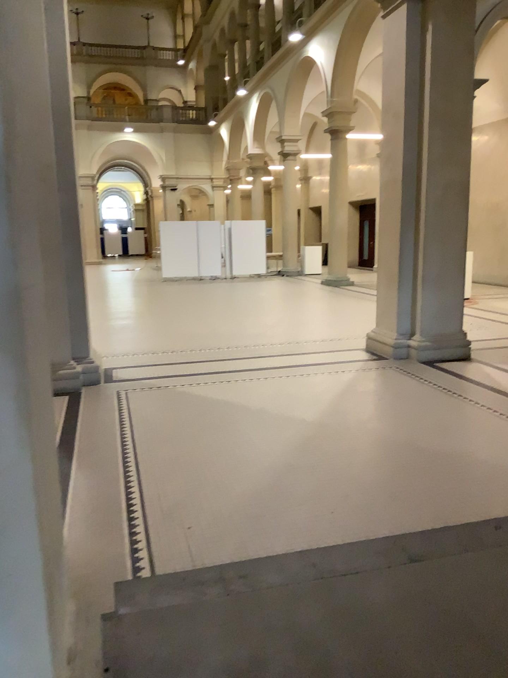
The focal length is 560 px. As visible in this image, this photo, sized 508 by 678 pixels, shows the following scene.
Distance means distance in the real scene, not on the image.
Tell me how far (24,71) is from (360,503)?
8.75 ft

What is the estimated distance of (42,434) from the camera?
4.84 ft

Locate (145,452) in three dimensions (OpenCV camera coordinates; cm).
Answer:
(-74, 84, 388)

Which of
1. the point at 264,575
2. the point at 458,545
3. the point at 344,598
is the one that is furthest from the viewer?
the point at 458,545

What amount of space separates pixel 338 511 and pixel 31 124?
2471 millimetres

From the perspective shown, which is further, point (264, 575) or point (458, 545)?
point (458, 545)

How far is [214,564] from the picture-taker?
102 inches

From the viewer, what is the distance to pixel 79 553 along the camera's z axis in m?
2.68

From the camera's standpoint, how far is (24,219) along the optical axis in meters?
1.26

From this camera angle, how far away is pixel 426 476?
3.44 meters

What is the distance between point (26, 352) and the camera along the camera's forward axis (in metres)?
1.28

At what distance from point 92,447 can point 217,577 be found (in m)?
1.85

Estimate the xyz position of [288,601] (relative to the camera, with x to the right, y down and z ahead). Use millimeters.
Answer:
(147, 1116, 2322)

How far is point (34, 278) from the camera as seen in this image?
50.6 inches

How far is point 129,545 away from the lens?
9.00 feet

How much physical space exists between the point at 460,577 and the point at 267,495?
1135 millimetres

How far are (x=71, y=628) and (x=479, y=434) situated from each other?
10.8ft

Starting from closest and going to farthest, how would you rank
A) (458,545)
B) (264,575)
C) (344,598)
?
(344,598)
(264,575)
(458,545)

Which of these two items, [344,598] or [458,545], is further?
[458,545]

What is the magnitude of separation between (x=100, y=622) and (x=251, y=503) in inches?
43.5

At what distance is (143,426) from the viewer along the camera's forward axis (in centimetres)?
446

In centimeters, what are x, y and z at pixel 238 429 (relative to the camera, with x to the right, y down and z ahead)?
(-11, 75, 434)
